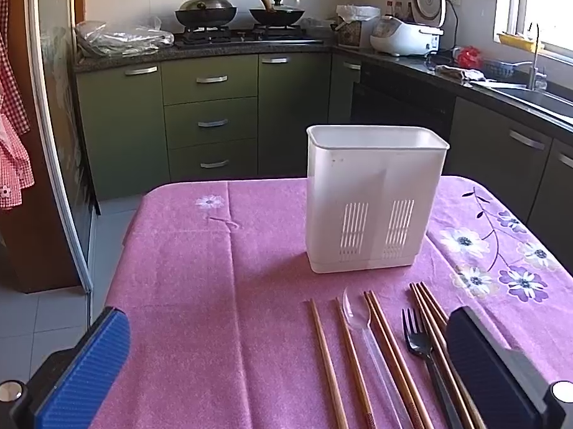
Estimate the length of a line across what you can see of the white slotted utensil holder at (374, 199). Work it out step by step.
True size ≈ 16.7 cm
Edge pixels: (375, 268), (377, 125)
Size in pixels = √((377 - 375)² + (268 - 125)²) = 143 px
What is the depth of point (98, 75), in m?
1.506
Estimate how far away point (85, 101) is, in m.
1.544
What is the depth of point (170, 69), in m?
1.636
